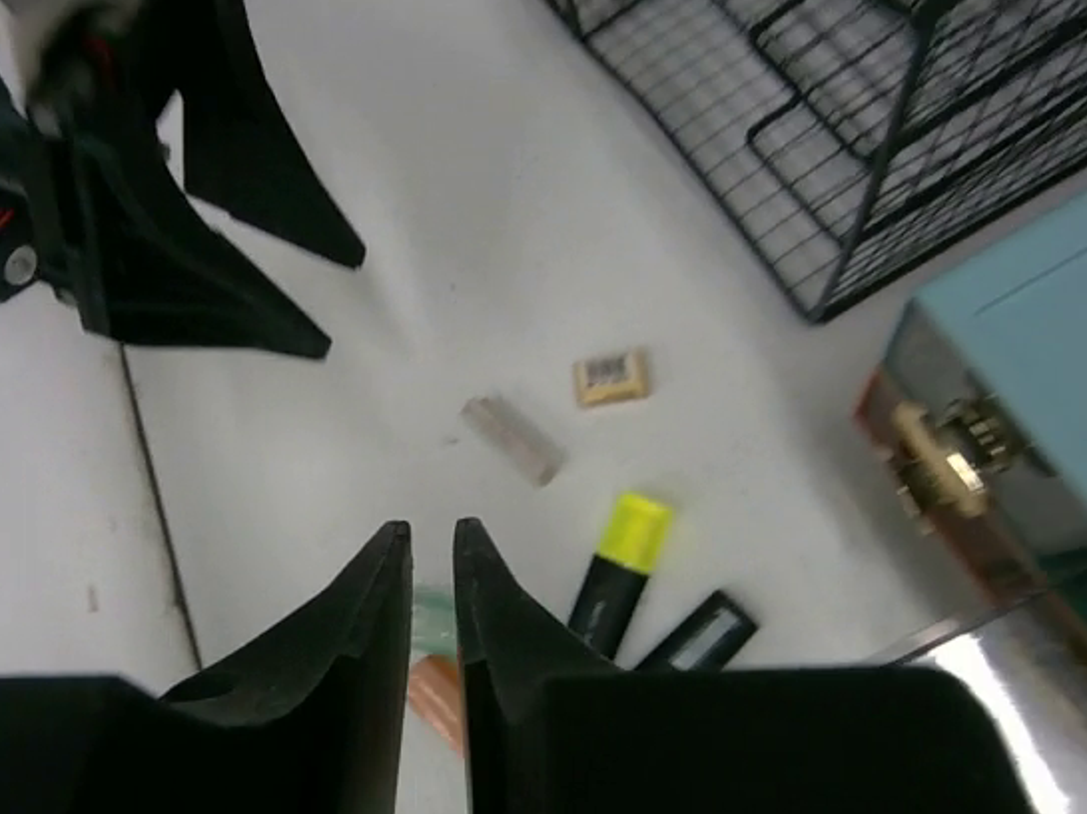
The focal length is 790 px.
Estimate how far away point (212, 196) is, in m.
0.312
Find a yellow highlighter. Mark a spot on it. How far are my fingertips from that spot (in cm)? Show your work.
Where the fingertips would meet: pixel (433, 539), depth ≈ 14.9 cm
Yellow highlighter: pixel (623, 561), depth ≈ 35.7 cm
Forward = object depth − fingertip depth = 35.7 − 14.9 = 20.8 cm
Right of the fingertips ≈ 7.9 cm
Down from the fingertips ≈ 3.7 cm
Straight-line distance = √(forward² + right² + down²) = √(20.8² + 7.9² + 3.7²) = 22.6 cm
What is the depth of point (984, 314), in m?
0.210
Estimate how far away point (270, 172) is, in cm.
29.4
